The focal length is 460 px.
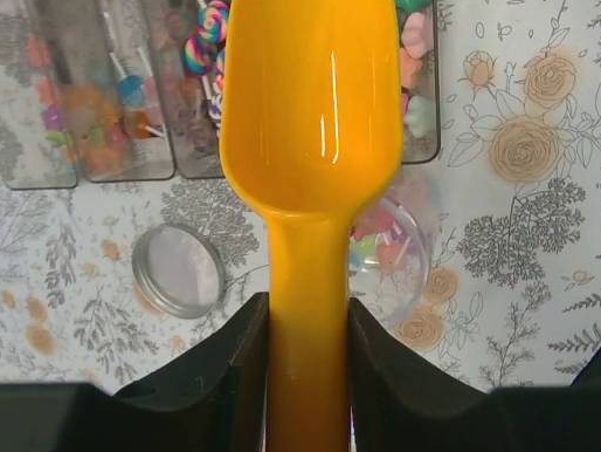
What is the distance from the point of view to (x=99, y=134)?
0.373 m

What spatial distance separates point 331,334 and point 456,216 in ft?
0.702

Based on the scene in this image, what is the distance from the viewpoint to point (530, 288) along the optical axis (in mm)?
304

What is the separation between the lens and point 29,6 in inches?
14.27

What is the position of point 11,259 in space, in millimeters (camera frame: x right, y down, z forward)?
(-298, 35, 473)

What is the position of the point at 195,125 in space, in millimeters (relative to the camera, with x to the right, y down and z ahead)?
(-76, -72, 338)

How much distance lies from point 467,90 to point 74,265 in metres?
0.379

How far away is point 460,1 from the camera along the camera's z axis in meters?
0.264

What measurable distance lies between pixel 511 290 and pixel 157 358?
33.2cm

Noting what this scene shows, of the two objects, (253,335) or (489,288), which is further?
(489,288)

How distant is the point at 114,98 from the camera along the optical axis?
1.183 feet

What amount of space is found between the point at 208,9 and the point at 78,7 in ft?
0.374

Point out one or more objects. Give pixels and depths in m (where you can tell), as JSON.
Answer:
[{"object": "scoop", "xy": [310, 93], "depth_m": 0.165}, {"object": "small clear jar", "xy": [395, 262]}]

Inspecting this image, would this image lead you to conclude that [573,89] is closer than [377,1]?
No

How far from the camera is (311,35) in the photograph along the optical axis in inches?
6.64

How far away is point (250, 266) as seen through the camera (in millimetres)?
375

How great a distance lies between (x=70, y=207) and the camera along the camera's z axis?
0.420m

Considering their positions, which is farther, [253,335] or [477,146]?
[477,146]
